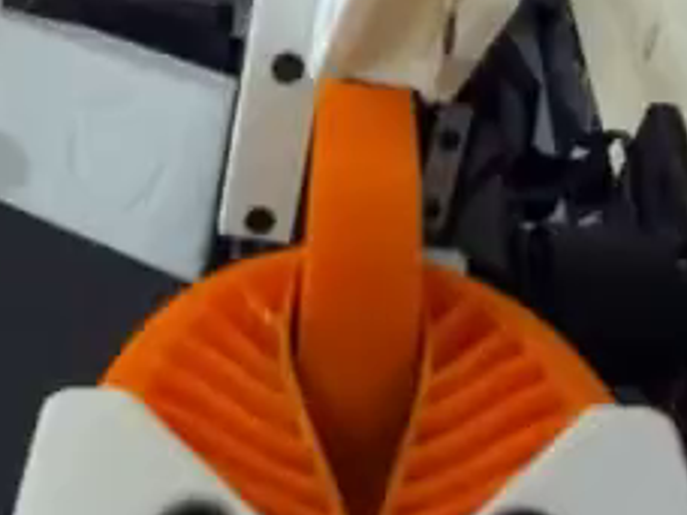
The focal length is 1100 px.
Between the spot at pixel (459, 317) and the spot at pixel (179, 143), how much farther out is the latter? Tell me briefly.
Answer:
Roughly 12.9 cm farther from the camera.
